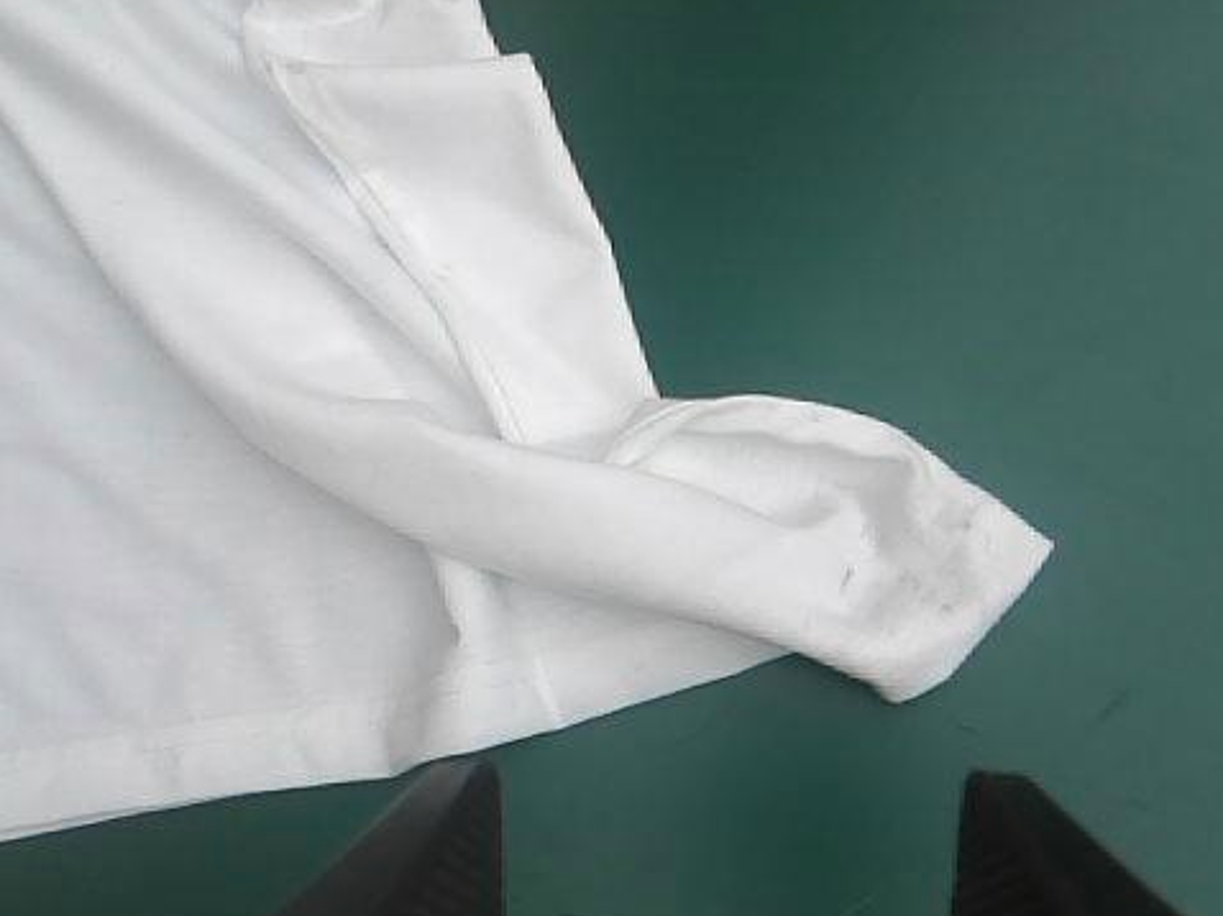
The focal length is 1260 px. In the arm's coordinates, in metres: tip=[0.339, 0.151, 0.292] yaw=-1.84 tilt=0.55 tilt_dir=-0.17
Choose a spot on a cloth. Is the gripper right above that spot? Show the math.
Cloth: at (303, 477)
Going straight down, the gripper lands at: (760, 797)
Gap right in the image: about -0.124 m
Gap up in the image: about 0.082 m
Image right, in the arm's axes = (cos(yaw), sin(yaw)) = (cos(-1.84), sin(-1.84)) = (-0.266, -0.964)
Image up, in the arm's axes = (-sin(yaw), cos(yaw)) = (0.964, -0.266)
Move = gap right * image right + gap up * image up = -0.124 * (-0.266, -0.964) + 0.082 * (0.964, -0.266) = (0.112, 0.098) m
New position = tip + move = (0.339, 0.151) + (0.112, 0.098) = (0.451, 0.249) m
Distance to move = sqrt(0.112^2 + 0.098^2) = 0.149 m
Lined up (within 0.02 m)? 0.149 >= 0.02, so no
